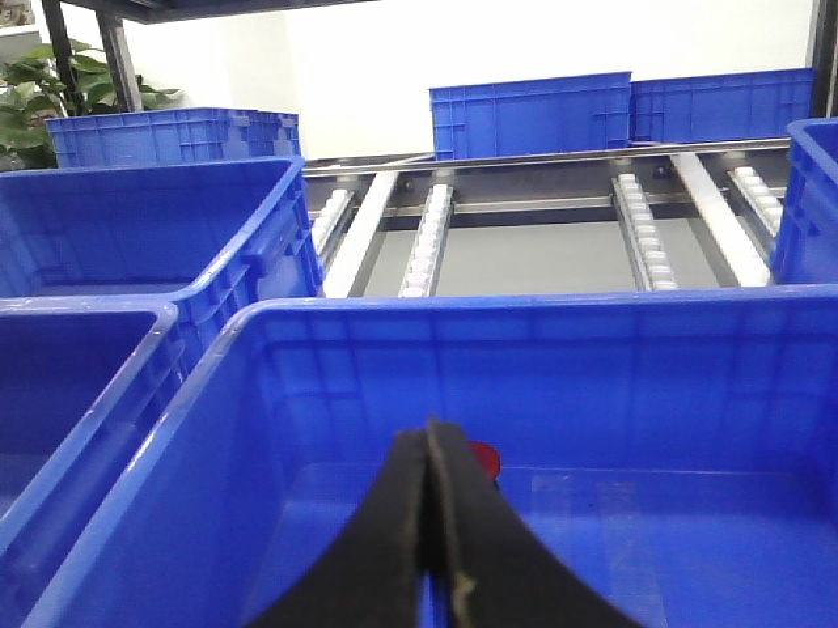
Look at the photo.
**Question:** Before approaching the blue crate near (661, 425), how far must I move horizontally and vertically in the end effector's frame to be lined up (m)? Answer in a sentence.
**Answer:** The in-plane displacement from the gripper axis to the blue crate near (661, 425) amounts to 0.177 meters right and 0.180 meters down.

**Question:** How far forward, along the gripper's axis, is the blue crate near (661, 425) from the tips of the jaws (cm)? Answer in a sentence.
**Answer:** To be level with the blue crate near (661, 425), the gripper must still advance 30.6 centimeters.

